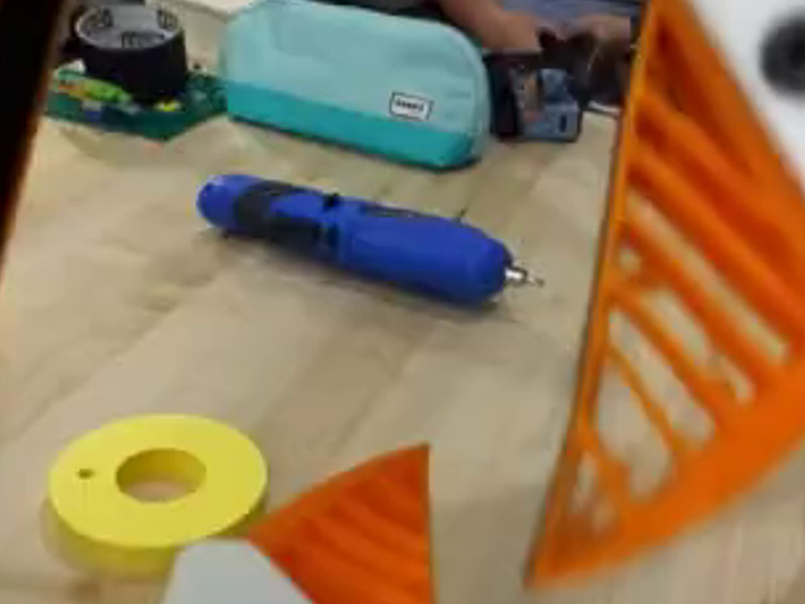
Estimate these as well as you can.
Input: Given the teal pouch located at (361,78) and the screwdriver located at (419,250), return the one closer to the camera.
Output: It looks like the screwdriver is nearer.
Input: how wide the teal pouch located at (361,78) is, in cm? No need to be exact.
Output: My estimate is 10 cm.
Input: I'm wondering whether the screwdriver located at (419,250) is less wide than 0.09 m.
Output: Yes
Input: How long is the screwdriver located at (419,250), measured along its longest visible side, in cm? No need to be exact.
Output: Roughly 22 cm at its longest.
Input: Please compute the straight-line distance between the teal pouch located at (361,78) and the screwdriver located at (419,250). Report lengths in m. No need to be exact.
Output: Just about 0.26 m.
